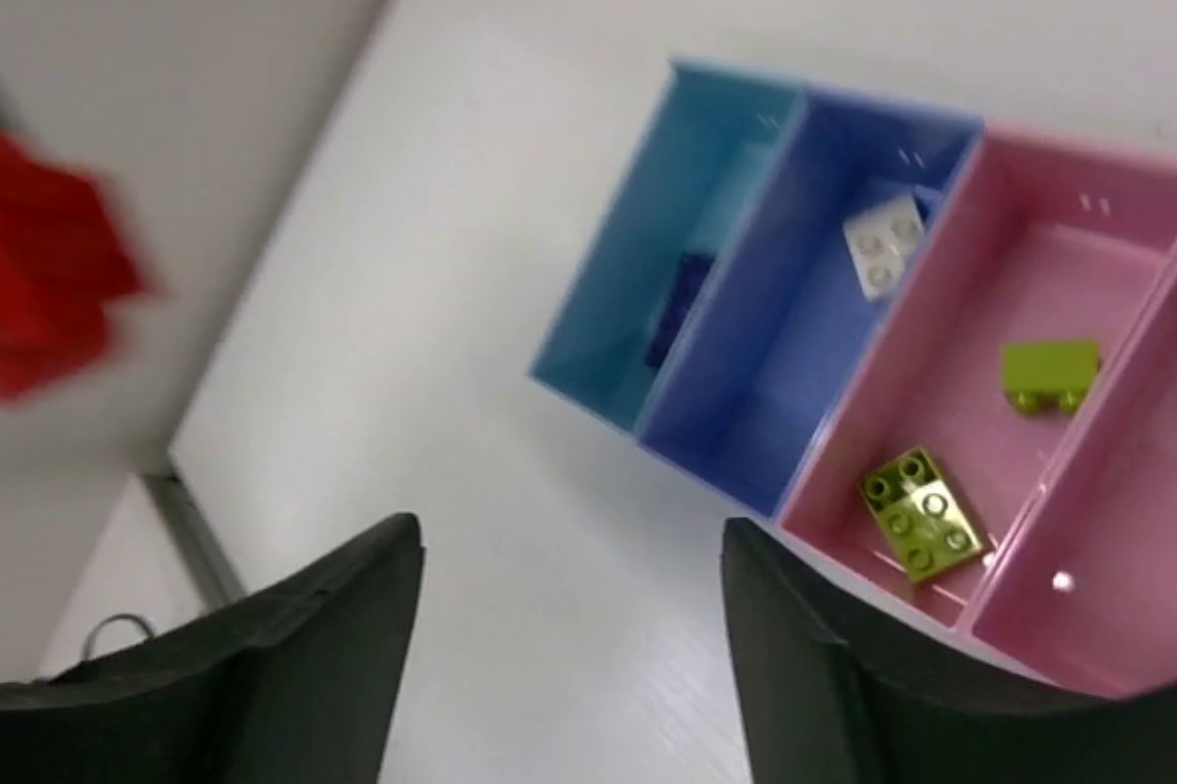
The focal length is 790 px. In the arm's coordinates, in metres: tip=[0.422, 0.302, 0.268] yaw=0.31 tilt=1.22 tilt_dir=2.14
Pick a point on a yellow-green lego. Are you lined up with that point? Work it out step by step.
Yellow-green lego: at (929, 528)
Where the gripper would land if lowered straight down: (904, 597)
Gap right in the picture ≈ 0.018 m
Gap up in the picture ≈ 0.026 m
Picture right, in the arm's axes = (cos(yaw), sin(yaw)) = (cos(0.31), sin(0.31)) = (0.952, 0.305)
Picture up, in the arm's axes = (-sin(yaw), cos(yaw)) = (-0.305, 0.952)
Move = gap right × picture right + gap up × picture up = 0.018 × (0.952, 0.305) + 0.026 × (-0.305, 0.952) = (0.009, 0.030) m
Goal = tip + move = (0.422, 0.302) + (0.009, 0.030) = (0.431, 0.332) m
Distance to move = √(0.009² + 0.030²) = 0.031 m
Lined up (within 0.02 m)? 0.031 ≥ 0.02, so no
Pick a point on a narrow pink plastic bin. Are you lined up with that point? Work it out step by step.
Narrow pink plastic bin: at (1056, 237)
Where the gripper would land if lowered straight down: (904, 597)
Gap right in the picture ≈ 0.078 m
Gap up in the picture ≈ 0.143 m
Picture right, in the arm's axes = (cos(yaw), sin(yaw)) = (cos(0.31), sin(0.31)) = (0.952, 0.305)
Picture up, in the arm's axes = (-sin(yaw), cos(yaw)) = (-0.305, 0.952)
Move = gap right × picture right + gap up × picture up = 0.078 × (0.952, 0.305) + 0.143 × (-0.305, 0.952) = (0.031, 0.160) m
Goal = tip + move = (0.422, 0.302) + (0.031, 0.160) = (0.453, 0.462) m
Distance to move = √(0.031² + 0.160²) = 0.163 m
Lined up (within 0.02 m)? 0.163 ≥ 0.02, so no
